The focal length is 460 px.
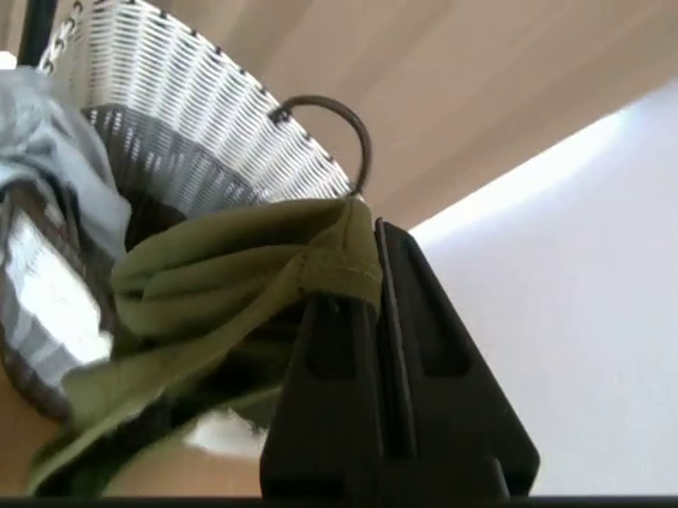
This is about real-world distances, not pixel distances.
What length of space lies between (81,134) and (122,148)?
0.314 metres

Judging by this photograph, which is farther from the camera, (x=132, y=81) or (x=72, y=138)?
(x=132, y=81)

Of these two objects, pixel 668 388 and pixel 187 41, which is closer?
pixel 187 41

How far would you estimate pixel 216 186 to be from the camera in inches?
25.44

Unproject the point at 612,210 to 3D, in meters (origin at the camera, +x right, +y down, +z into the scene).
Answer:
(0.438, -0.069, 0.736)

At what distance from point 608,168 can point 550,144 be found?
0.106 m

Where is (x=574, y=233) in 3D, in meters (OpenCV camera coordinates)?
(0.393, -0.034, 0.769)

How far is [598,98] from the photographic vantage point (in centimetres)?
72.8

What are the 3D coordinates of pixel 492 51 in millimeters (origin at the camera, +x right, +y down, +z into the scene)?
(245, -324, 734)

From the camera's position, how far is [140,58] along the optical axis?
1.768ft

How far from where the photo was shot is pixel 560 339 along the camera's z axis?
75.9 centimetres

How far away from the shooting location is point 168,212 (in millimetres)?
693

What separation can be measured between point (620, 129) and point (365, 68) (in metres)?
0.429

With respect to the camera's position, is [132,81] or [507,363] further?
[507,363]

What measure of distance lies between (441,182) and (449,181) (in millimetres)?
19

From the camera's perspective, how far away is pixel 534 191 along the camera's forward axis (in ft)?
2.695

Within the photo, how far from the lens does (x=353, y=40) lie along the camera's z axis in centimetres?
76.0

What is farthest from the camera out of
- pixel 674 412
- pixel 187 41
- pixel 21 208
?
pixel 674 412

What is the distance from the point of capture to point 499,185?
862mm

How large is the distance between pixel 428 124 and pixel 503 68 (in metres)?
0.166

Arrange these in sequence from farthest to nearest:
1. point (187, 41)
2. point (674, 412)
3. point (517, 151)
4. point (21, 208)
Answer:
point (517, 151)
point (674, 412)
point (187, 41)
point (21, 208)

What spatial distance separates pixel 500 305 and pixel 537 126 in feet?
1.058

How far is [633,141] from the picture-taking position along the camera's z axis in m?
0.722
